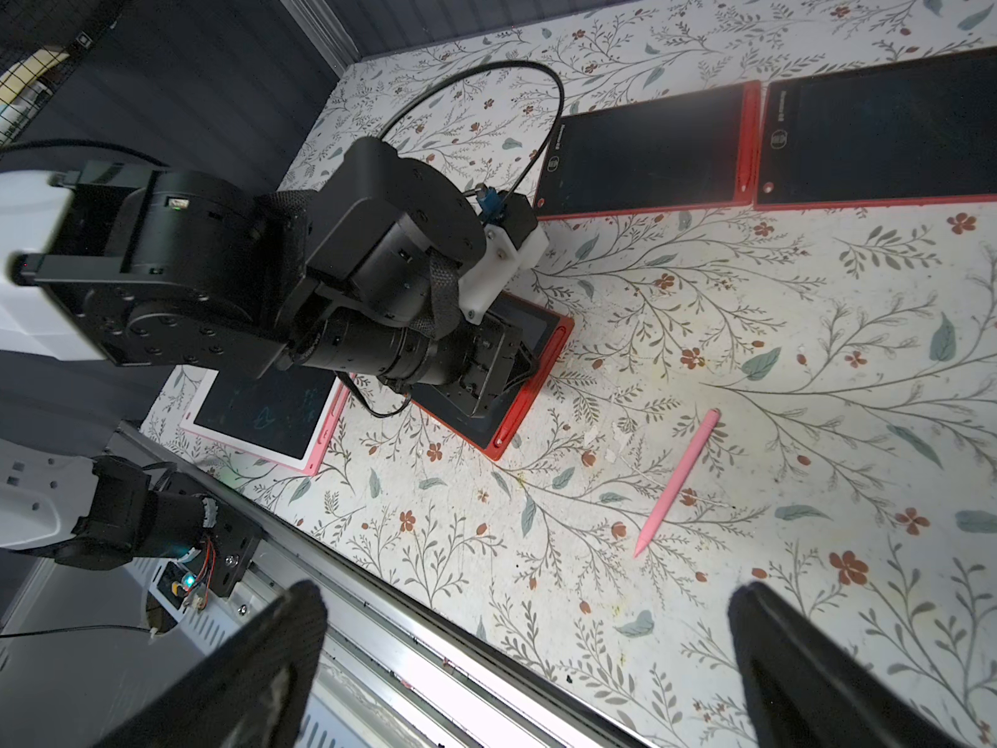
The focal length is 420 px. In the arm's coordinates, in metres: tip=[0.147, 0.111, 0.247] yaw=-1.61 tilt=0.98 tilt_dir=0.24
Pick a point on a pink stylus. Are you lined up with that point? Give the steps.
Pink stylus: at (695, 447)
Where the gripper would land if lowered straight down: (663, 596)
Offset right in the picture ≈ 0.035 m
Offset up in the picture ≈ 0.095 m
Picture right, in the arm's axes = (cos(yaw), sin(yaw)) = (cos(-1.61), sin(-1.61)) = (-0.039, -0.999)
Picture up, in the arm's axes = (-sin(yaw), cos(yaw)) = (0.999, -0.039)
Move = offset right × picture right + offset up × picture up = 0.035 × (-0.039, -0.999) + 0.095 × (0.999, -0.039) = (0.094, -0.039) m
Target = tip + move = (0.147, 0.111) + (0.094, -0.039) = (0.241, 0.072) m
Distance to move = √(0.094² + (-0.039)²) = 0.102 m
Lined up (within 0.02 m)? 0.102 ≥ 0.02, so no
